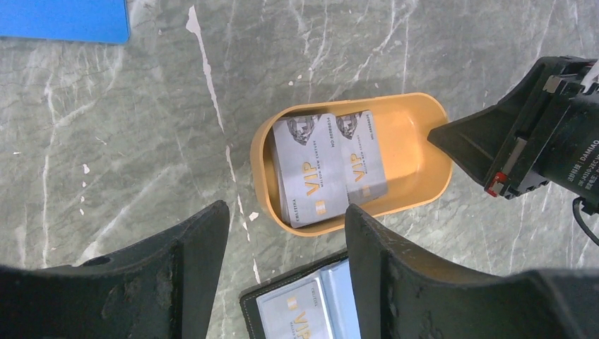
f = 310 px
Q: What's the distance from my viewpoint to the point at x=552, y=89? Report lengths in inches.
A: I'd say 7.3in.
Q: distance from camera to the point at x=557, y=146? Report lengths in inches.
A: Roughly 7.8in.
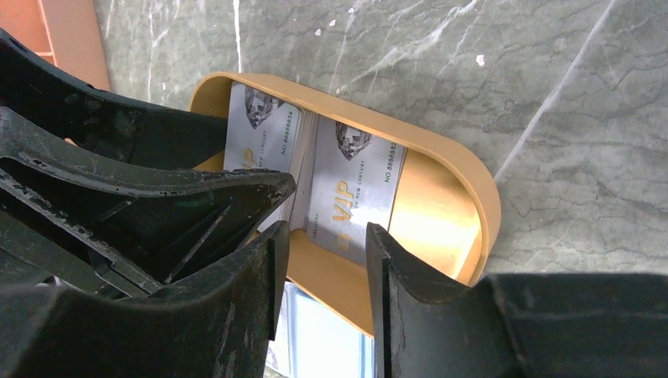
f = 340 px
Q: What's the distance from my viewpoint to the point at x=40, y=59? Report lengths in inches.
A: I'd say 6.1in.
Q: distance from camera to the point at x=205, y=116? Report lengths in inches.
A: Roughly 8.1in.
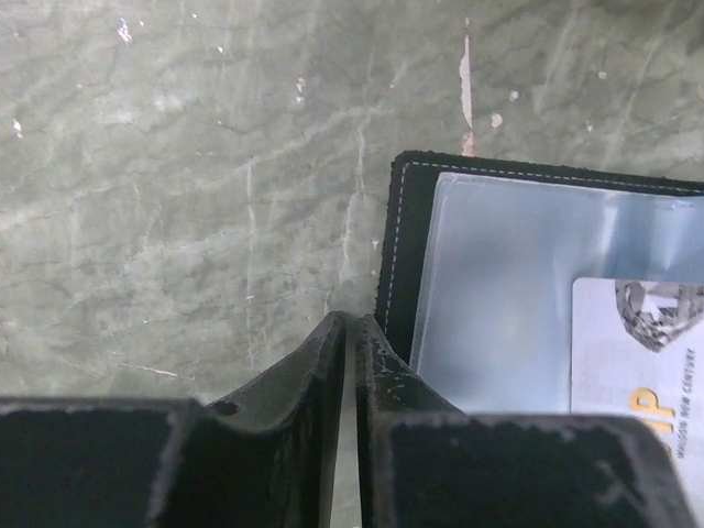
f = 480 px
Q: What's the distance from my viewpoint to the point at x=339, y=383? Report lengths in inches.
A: I'd say 5.3in.
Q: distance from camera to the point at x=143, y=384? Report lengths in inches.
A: Roughly 5.9in.
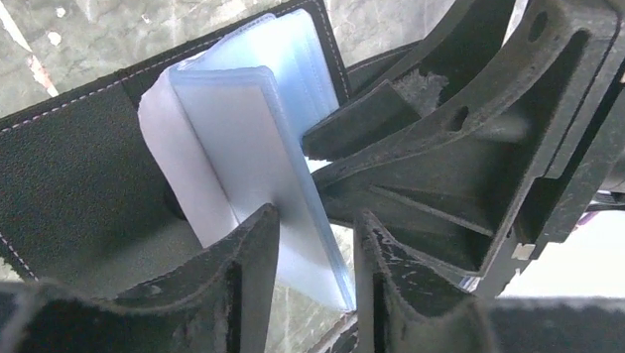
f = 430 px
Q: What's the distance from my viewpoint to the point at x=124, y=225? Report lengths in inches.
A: I'd say 6.7in.
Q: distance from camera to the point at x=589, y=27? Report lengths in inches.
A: Roughly 3.7in.
